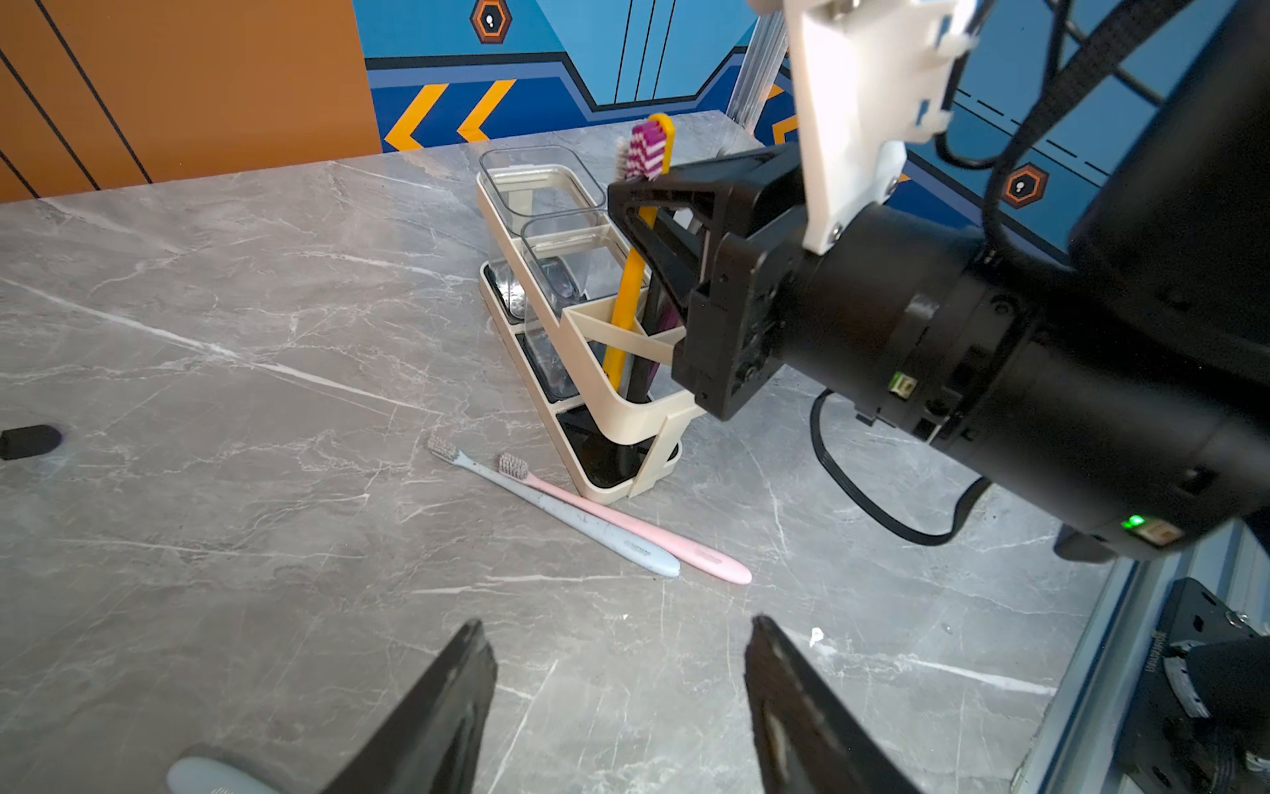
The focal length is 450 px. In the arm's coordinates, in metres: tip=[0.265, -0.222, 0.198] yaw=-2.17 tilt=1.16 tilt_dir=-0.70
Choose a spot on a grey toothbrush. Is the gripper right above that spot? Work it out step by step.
Grey toothbrush: pixel (606, 533)
Spot straight below the gripper: (545, 719)
Error right in the picture ≈ 0.029 m
Error up in the picture ≈ 0.092 m
Picture right, in the arm's axes = (cos(yaw), sin(yaw)) = (cos(-2.17), sin(-2.17)) = (-0.564, -0.826)
Picture up, in the arm's axes = (-sin(yaw), cos(yaw)) = (0.826, -0.564)
Move = error right · picture right + error up · picture up = 0.029 · (-0.564, -0.826) + 0.092 · (0.826, -0.564) = (0.060, -0.076) m
New position = tip + move = (0.265, -0.222) + (0.060, -0.076) = (0.325, -0.298) m
Length of the move = √(0.060² + (-0.076)²) = 0.097 m
Lined up (within 0.02 m)? 0.097 ≥ 0.02, so no
